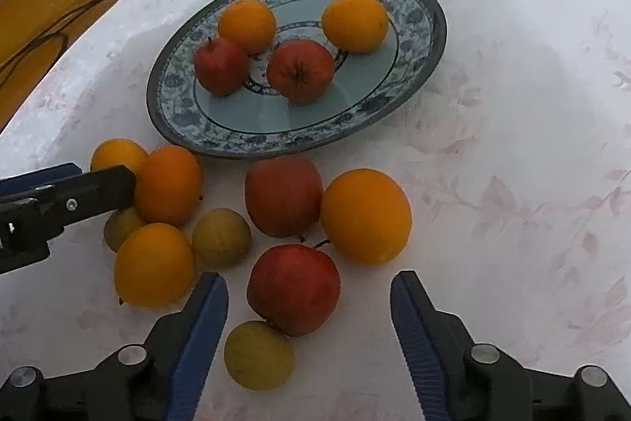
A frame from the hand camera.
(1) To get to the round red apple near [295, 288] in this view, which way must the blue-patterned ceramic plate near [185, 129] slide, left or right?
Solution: Right.
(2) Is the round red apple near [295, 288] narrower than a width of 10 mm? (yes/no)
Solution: No.
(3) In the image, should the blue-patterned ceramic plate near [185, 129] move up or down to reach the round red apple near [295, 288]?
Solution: Down.
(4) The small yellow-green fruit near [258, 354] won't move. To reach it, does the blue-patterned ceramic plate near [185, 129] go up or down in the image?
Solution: Down.
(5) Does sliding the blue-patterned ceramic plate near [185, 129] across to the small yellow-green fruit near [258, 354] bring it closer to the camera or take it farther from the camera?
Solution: Closer.
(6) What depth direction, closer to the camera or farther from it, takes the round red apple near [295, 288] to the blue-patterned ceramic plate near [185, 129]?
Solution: Farther.
